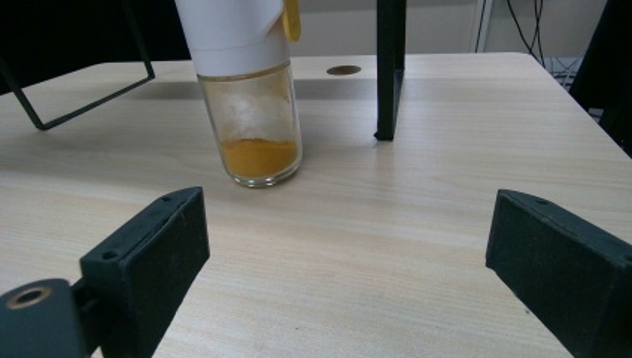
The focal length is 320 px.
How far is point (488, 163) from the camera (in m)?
0.26
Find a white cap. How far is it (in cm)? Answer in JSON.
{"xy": [233, 27], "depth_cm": 18.8}
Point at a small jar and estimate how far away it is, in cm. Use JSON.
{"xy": [251, 108], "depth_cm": 22.0}
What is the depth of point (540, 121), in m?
0.32
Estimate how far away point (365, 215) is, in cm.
22.2
